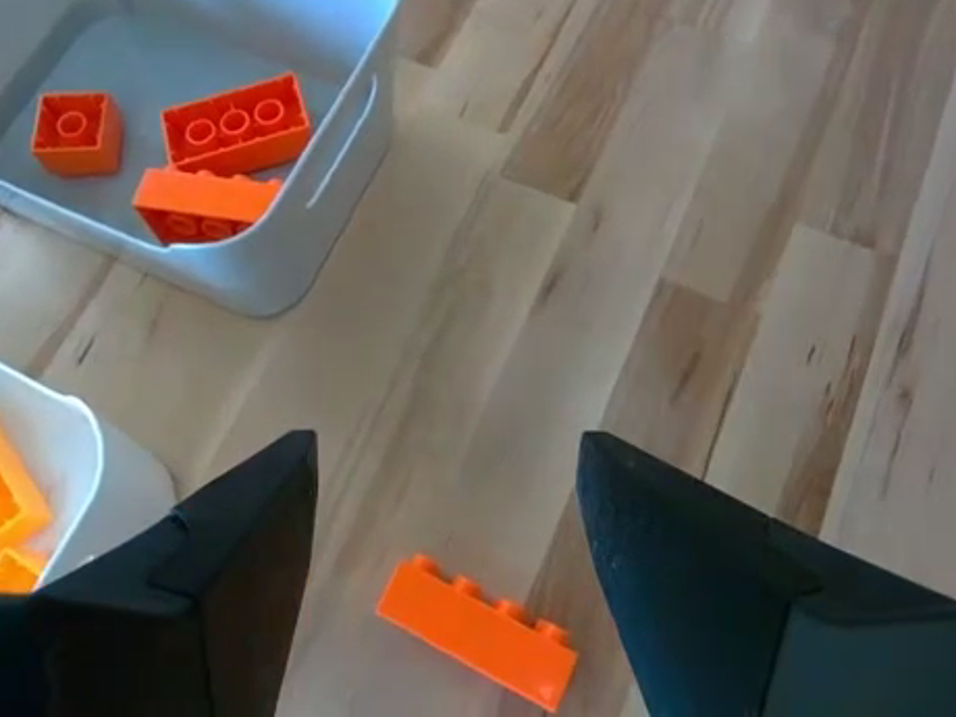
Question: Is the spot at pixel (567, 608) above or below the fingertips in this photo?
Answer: The spot at pixel (567, 608) appears below the fingertips in the photo.

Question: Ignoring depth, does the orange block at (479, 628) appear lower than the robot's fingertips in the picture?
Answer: Yes.

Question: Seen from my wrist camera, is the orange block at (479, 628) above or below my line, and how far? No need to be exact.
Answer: In the wrist view, the vertical jog that puts the tool tip in line with the orange block at (479, 628) is 104 millimetres down.

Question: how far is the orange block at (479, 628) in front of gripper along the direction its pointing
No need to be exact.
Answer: Measured along the approach axis, the fingertips are short of the orange block at (479, 628) by 78 millimetres.

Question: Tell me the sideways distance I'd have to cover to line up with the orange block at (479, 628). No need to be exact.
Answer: The sideways correction needed to align the end effector with the orange block at (479, 628) is 16 millimetres to the right.

